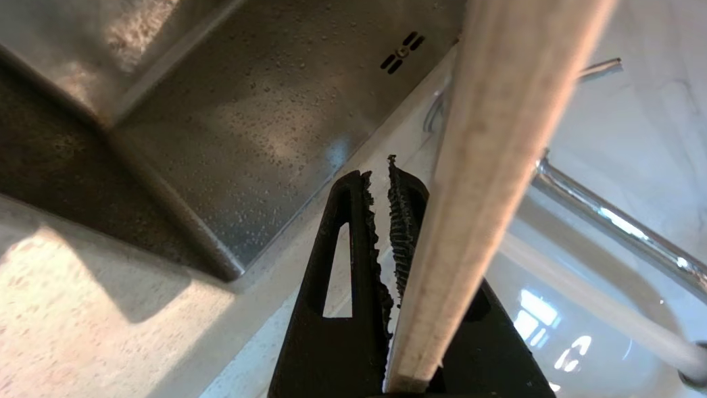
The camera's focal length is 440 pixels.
the depth at point (76, 24)?
a. 21.1 cm
b. 33.7 cm
b
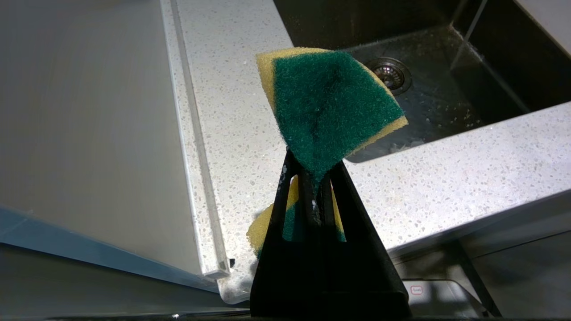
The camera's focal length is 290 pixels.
the depth at point (396, 43)?
a. 105.0 cm
b. 37.2 cm
c. 52.5 cm
d. 74.3 cm
d
